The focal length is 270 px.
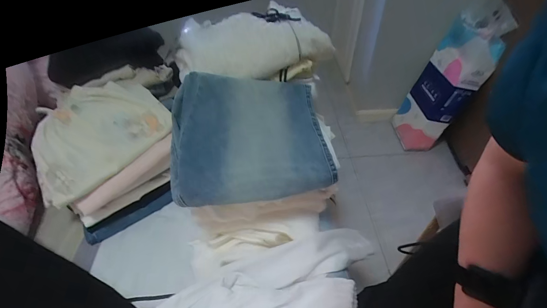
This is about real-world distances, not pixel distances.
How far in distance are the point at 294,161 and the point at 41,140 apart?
0.547 metres

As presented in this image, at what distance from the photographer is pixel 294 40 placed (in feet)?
1.697

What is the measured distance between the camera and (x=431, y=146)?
128.4 centimetres

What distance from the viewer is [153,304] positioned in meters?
0.534

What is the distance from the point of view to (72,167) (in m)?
0.571

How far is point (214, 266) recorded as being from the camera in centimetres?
53.7

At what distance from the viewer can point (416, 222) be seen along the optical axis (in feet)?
3.419

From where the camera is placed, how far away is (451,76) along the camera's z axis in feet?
3.363

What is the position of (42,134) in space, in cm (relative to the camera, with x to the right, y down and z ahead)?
(-50.1, -4.3, 59.4)

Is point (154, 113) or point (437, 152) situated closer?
point (154, 113)

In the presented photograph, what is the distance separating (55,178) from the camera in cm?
55.4

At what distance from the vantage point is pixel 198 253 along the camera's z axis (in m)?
0.581

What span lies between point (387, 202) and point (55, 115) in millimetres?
1112

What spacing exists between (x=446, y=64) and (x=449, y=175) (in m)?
0.478

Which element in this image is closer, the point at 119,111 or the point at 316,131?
the point at 316,131

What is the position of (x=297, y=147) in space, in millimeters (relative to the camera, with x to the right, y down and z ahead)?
(43, -12, 494)

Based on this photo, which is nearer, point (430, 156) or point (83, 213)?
point (83, 213)

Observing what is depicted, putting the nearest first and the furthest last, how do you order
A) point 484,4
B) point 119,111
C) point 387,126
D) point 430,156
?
point 119,111, point 484,4, point 430,156, point 387,126

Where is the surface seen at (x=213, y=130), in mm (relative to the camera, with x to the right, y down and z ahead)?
(-103, -41, 470)

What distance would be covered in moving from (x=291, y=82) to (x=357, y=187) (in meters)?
0.722

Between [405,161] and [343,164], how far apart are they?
12.13 inches

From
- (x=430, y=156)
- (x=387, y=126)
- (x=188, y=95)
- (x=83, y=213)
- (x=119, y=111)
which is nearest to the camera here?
(x=188, y=95)

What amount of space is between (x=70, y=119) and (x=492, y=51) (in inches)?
51.74
